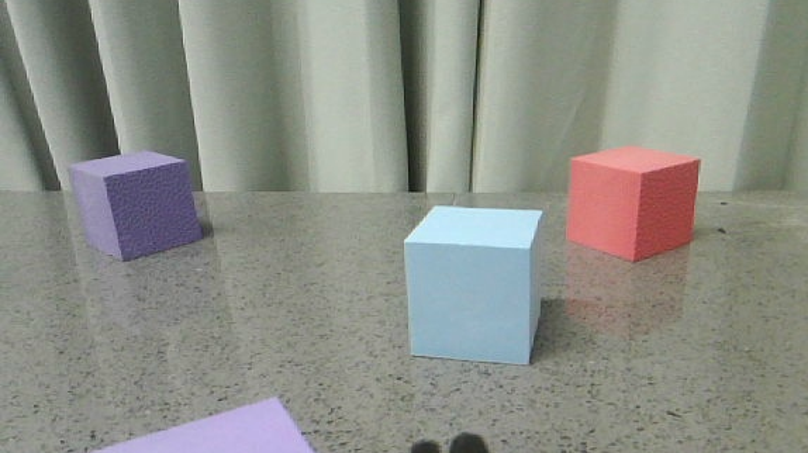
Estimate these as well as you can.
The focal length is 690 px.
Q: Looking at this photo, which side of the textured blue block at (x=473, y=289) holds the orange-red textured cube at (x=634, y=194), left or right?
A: right
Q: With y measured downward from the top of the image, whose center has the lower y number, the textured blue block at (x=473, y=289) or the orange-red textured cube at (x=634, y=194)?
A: the orange-red textured cube
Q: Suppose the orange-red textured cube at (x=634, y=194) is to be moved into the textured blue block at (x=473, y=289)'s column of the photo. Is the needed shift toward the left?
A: yes
